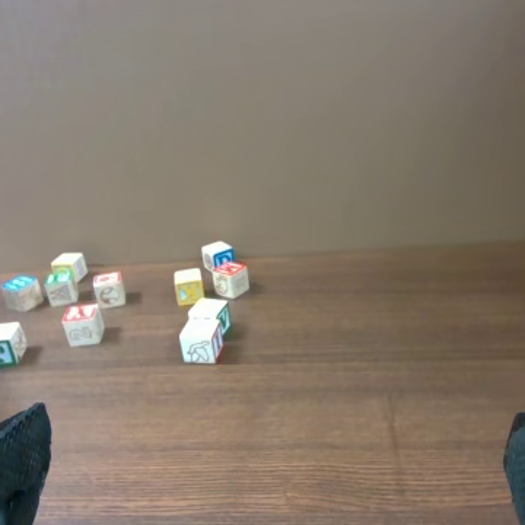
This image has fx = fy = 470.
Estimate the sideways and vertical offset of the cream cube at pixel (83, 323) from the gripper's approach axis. It's 19.3 cm left and 17.6 cm down.
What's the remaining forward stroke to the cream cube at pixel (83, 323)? Around 32.3 cm forward.
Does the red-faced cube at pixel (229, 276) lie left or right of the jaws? Pretty sure it's left.
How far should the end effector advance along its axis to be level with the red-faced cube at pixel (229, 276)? Roughly 40.1 cm ahead of the tips.
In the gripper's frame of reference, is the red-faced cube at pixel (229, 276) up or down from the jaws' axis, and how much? The gripper should go 16.3 cm down.
